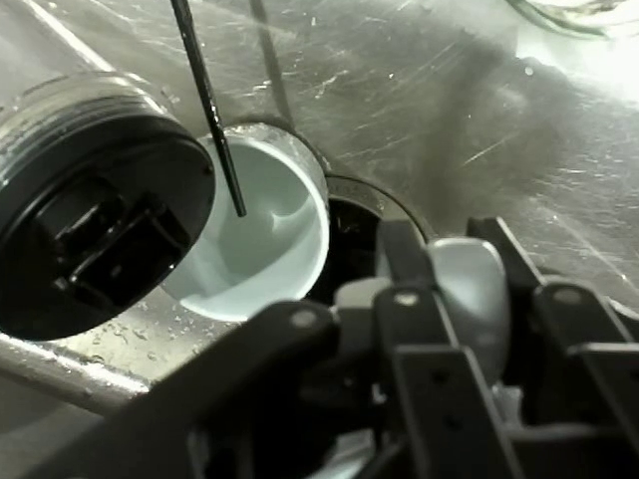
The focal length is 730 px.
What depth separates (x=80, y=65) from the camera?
10.68 inches

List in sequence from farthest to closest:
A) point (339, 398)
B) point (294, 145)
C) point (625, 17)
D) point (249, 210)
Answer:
point (249, 210) > point (294, 145) > point (625, 17) > point (339, 398)

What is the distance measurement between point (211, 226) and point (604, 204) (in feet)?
0.653

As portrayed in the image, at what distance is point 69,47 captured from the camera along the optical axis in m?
0.282

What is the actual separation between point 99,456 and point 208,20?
0.310 metres

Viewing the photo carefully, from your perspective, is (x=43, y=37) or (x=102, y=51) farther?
(x=102, y=51)

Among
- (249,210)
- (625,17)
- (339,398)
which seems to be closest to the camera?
(339,398)

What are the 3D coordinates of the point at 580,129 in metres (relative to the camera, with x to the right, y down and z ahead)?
(0.129, -0.055, 0.360)

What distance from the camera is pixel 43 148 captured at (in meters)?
0.231

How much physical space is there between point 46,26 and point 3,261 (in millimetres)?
110

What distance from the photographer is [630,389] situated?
0.092m

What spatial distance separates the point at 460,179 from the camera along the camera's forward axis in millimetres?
378

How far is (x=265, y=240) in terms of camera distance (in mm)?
380

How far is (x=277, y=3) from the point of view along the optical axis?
35.8 centimetres

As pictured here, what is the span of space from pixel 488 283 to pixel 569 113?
0.246 metres

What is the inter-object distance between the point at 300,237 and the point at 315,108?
0.222 feet

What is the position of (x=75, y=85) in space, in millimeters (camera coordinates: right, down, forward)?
(-85, -54, 251)

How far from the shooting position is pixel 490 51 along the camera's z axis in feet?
1.157

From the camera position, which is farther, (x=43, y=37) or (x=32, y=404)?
(x=32, y=404)

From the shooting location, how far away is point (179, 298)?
0.342 m

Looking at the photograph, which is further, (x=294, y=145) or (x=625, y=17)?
(x=294, y=145)

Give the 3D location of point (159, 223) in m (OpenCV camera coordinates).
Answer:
(-0.059, -0.006, 0.268)

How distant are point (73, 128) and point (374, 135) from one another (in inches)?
7.01
